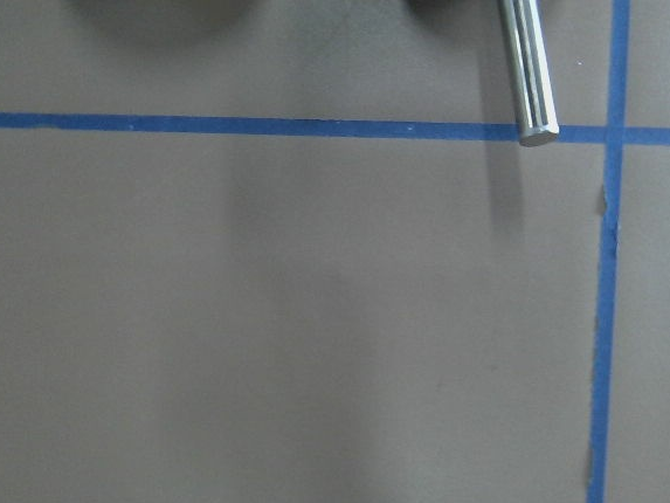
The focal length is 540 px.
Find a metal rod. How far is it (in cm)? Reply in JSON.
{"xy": [522, 22], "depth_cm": 27.0}
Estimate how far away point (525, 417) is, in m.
0.319
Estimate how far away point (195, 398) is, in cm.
33.0
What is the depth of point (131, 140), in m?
0.333
